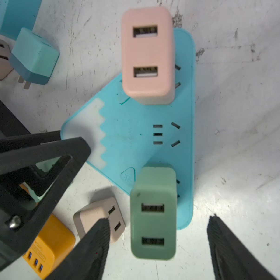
<question>Okay, the spot at pixel (153,242) versus the blue socket @ (129,136): which one's closer to the camera?</question>
<answer>the spot at pixel (153,242)</answer>
<question>How far back from the lens is the spot at pixel (202,174)? Use cm.</question>
<answer>14.8 centimeters</answer>
<question>Find which of the spot at pixel (127,37) and the spot at pixel (37,49) lies farther from the camera.</question>
<answer>the spot at pixel (37,49)</answer>
<question>In the actual world, the blue socket @ (129,136) is how far from the spot at pixel (153,242)? Use cm.</question>
<answer>7.4 centimeters</answer>
<question>What's the depth to the spot at pixel (95,85)? Use cm.</question>
<answer>19.1 centimeters</answer>
<question>What's the depth of the spot at pixel (218,140) in this frame? Use cm.</question>
<answer>13.9 centimeters</answer>
<question>For the log: distance between the spot at pixel (202,174) and the spot at pixel (165,17)? Use cm.</question>
<answer>12.4 centimeters</answer>
<question>Roughly how far is the spot at pixel (37,49) from the spot at pixel (218,140) in the actual scene? Use cm.</question>
<answer>21.6 centimeters</answer>
